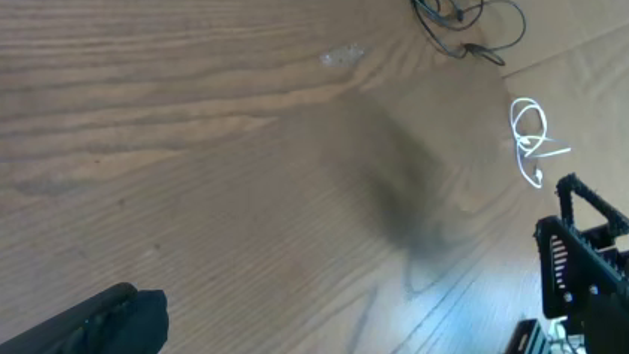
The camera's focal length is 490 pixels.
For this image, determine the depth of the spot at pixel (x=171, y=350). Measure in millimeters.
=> The depth at the spot at pixel (x=171, y=350) is 315mm.
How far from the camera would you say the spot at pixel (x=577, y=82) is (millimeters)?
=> The spot at pixel (x=577, y=82) sits 833mm from the camera.
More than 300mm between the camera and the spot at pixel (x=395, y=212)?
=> yes
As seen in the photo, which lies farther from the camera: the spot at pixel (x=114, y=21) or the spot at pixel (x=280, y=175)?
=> Of the spot at pixel (x=114, y=21) and the spot at pixel (x=280, y=175), the more distant from the viewpoint is the spot at pixel (x=280, y=175).
